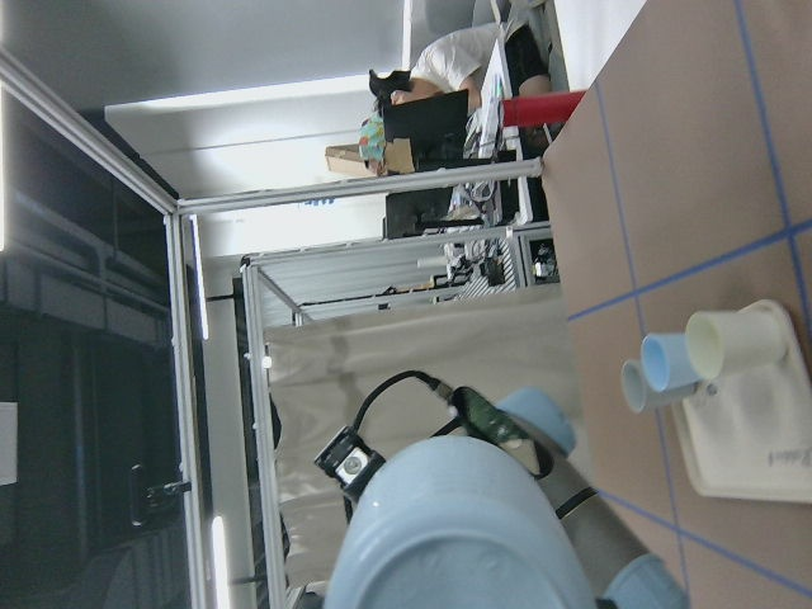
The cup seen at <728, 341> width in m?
0.07
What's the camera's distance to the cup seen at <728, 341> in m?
0.63
